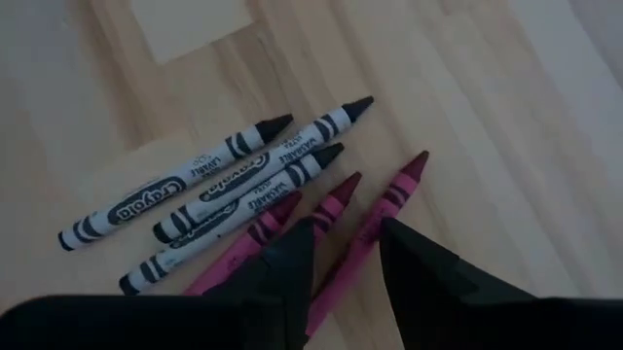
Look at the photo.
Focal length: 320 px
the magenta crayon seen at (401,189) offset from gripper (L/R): Right: 0.8 inches.
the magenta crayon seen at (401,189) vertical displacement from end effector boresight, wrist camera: Up: 0.5 inches.
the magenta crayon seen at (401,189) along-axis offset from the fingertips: 0.3 inches.
